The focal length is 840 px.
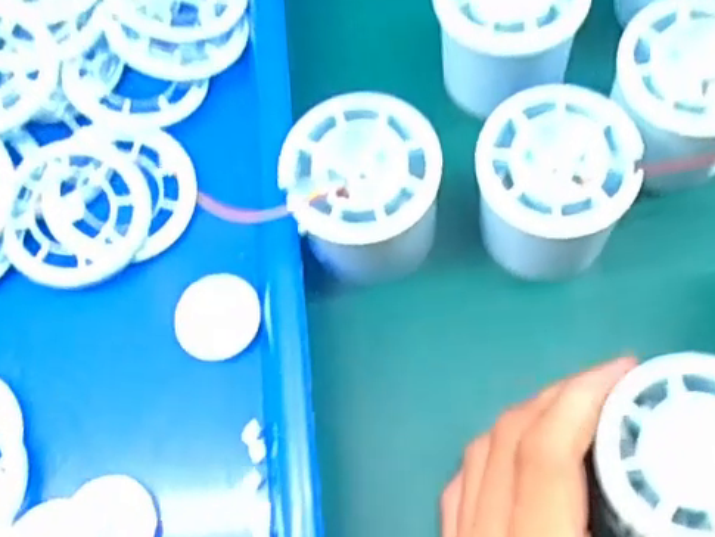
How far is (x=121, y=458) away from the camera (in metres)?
0.309

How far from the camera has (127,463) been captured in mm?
308

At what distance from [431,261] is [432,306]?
19mm

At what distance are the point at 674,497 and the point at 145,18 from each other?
0.272 m

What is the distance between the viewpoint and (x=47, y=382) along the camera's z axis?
0.320 m

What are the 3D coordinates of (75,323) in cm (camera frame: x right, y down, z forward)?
(-10.8, 2.1, 32.7)

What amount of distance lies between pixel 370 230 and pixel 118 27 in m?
0.148

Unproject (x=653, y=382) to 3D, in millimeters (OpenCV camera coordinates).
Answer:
(90, 35, 251)

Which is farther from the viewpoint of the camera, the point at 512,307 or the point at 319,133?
the point at 512,307

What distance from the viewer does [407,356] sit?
1.098ft

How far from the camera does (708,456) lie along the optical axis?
24.1 cm

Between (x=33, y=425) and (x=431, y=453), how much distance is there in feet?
0.489

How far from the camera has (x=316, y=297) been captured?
32.8 cm

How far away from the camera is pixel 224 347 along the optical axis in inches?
12.43

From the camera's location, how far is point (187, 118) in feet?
1.136

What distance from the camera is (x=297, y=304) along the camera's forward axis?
0.297m

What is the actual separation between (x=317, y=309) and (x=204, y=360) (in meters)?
0.047

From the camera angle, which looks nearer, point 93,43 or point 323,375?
point 323,375

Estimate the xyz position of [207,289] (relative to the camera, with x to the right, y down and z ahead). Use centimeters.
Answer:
(-5.7, 0.8, 32.1)

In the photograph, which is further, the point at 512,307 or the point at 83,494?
the point at 512,307

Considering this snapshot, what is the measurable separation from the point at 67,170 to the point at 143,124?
0.035 m
